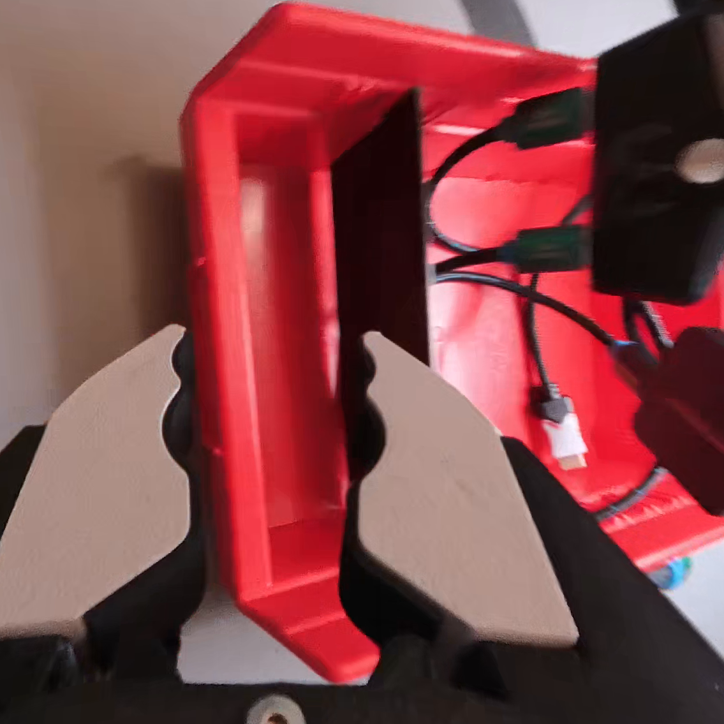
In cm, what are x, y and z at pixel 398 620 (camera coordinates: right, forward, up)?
(0.4, 7.1, -3.5)

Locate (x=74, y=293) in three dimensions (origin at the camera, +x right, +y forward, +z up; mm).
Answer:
(-128, 210, 31)

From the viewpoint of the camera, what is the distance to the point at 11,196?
0.196 m

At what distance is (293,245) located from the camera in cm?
26.3

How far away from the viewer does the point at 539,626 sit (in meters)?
0.067

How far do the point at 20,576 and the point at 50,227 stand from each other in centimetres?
19.1

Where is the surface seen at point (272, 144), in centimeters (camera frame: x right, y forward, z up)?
(-4.2, 23.1, 9.9)

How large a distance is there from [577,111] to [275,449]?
196 millimetres

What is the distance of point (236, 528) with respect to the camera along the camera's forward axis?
0.198 meters

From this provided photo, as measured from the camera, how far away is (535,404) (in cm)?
35.0

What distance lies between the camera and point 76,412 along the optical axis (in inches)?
3.46

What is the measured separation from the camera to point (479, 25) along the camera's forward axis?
1.086 ft

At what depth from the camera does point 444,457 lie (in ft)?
0.300

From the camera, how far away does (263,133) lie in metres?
0.219
